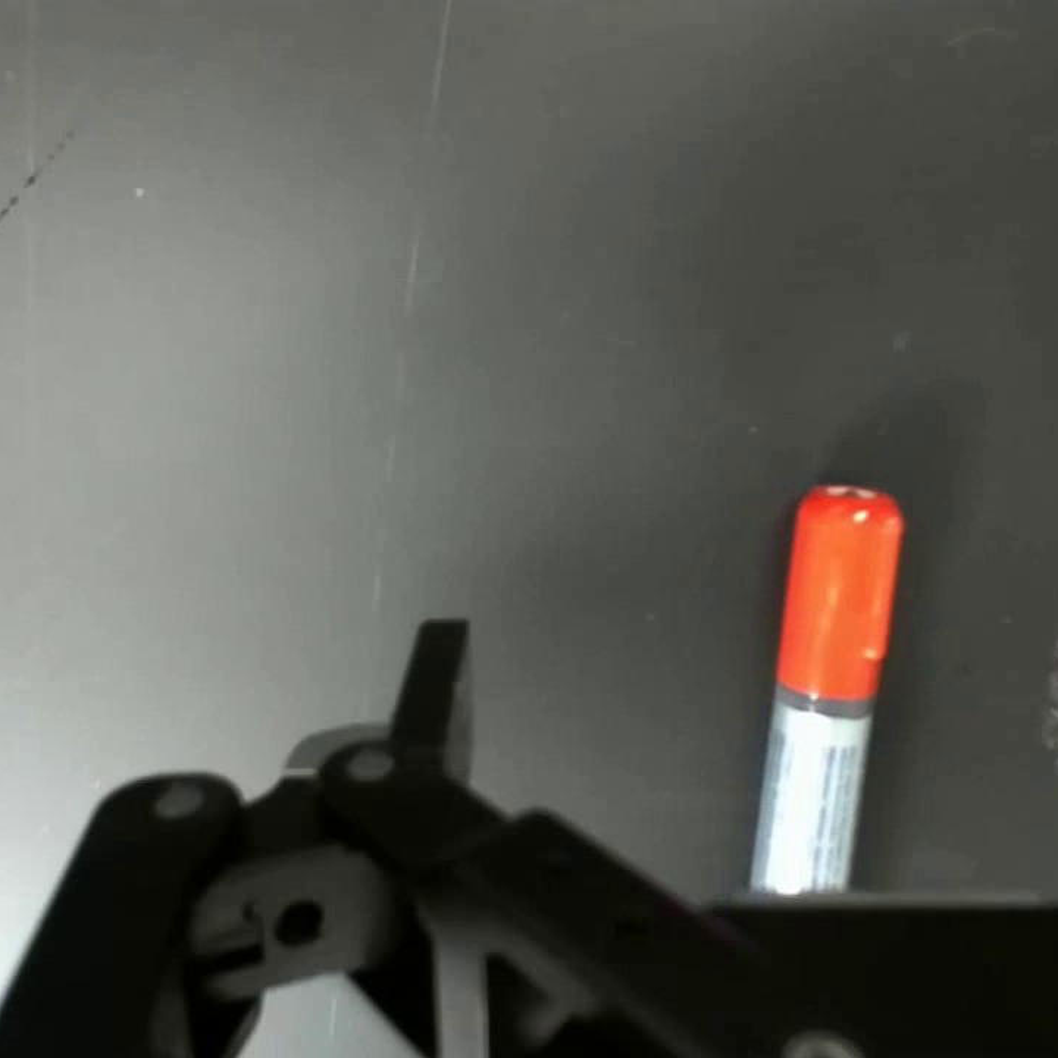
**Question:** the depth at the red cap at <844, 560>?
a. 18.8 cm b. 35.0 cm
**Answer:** a

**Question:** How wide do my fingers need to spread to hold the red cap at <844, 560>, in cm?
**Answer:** 1.8 cm

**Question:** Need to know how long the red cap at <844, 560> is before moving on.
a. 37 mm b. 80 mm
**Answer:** a

